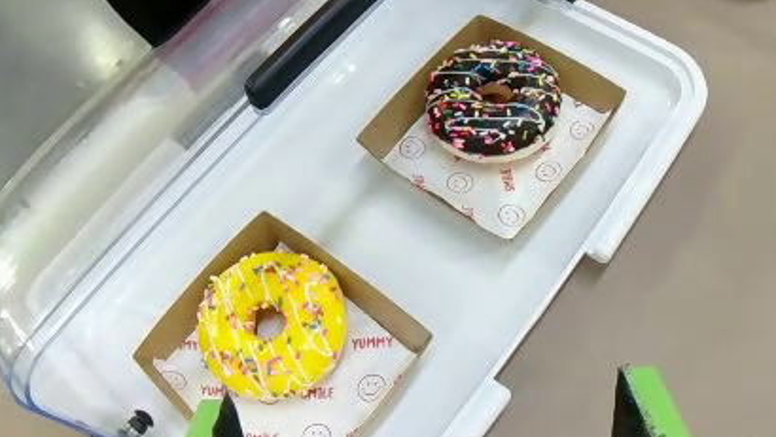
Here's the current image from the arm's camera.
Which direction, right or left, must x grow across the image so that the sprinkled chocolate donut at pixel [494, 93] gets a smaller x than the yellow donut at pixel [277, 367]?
Left.

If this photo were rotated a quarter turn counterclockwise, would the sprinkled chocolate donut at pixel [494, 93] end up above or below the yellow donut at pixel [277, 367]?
Above.

